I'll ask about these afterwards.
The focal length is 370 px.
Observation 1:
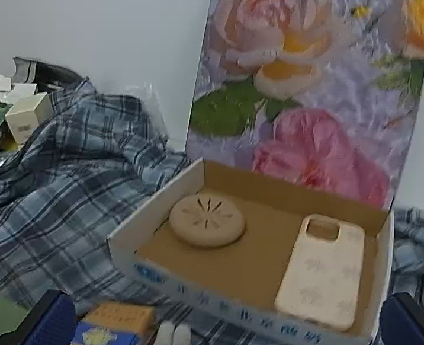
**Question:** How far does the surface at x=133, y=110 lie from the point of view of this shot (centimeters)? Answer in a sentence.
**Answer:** The distance from the camera to the surface at x=133, y=110 is 57 cm.

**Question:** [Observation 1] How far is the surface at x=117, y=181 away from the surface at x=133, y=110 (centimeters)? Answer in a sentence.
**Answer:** Measured point to point, the surface at x=117, y=181 and the surface at x=133, y=110 are 15 cm apart.

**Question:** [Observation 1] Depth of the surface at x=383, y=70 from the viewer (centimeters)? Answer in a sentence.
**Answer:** Relative to the camera, the surface at x=383, y=70 sits at a depth of 38 cm.

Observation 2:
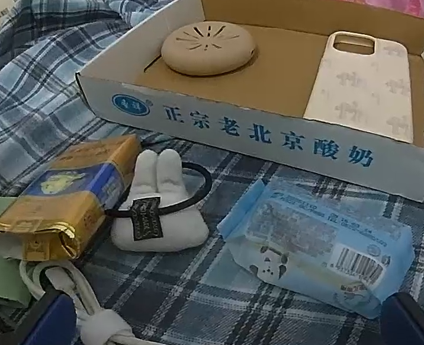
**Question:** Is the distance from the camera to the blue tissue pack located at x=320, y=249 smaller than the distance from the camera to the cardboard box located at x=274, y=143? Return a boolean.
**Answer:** True

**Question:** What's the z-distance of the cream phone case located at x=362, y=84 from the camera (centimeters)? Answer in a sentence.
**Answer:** By my estimate, the cream phone case located at x=362, y=84 is 24 cm from the camera.

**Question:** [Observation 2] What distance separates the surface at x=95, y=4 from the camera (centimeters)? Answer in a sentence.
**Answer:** In camera coordinates, the surface at x=95, y=4 has a depth of 41 cm.

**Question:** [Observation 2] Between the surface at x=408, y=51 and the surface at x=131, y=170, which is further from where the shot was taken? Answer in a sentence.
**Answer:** Ranking the surface at x=131, y=170 and the surface at x=408, y=51 by depth, the farther comes out as the surface at x=408, y=51.

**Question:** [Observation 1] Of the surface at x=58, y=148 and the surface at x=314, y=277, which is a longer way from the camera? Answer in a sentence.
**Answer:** Between the surface at x=58, y=148 and the surface at x=314, y=277, the object deeper in the scene is the surface at x=58, y=148.

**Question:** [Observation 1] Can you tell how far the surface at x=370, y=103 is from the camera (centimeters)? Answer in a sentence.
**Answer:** Along the camera's viewing axis, the surface at x=370, y=103 is 39 cm out.

